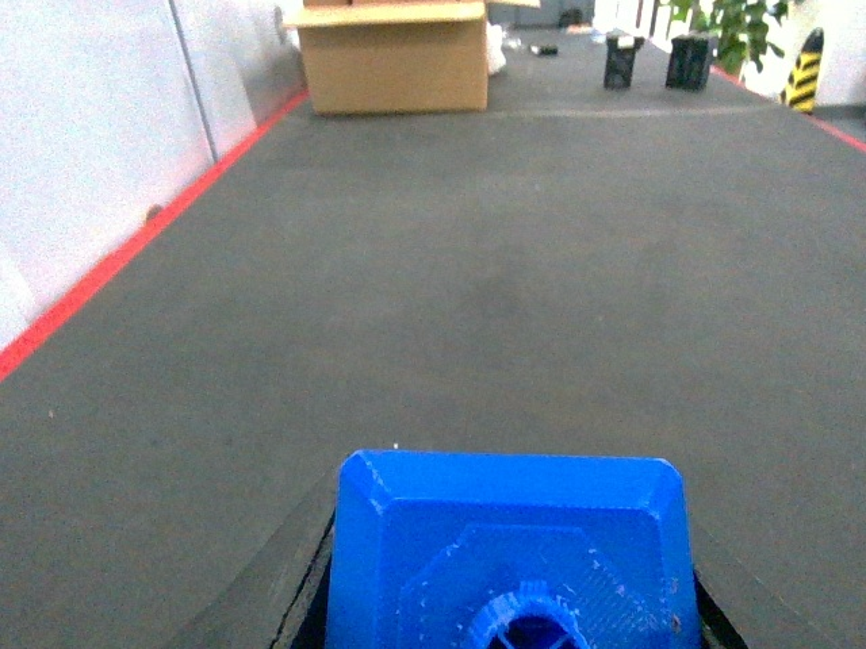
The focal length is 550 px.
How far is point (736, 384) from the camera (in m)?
0.519
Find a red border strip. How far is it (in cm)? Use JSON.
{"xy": [19, 350], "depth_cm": 61.7}
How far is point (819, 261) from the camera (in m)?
0.710
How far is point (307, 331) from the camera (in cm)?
61.8
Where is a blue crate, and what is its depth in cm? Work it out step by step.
Position in the image: (464, 550)
Opposite edges: (334, 549), (689, 549)
Size in the image = 689 - 334 = 355 px
Actual size ≈ 4.5 cm
Distance from the camera = focal length × actual size / size in the image = 550 × 4.5 / 355 = 7.0 cm
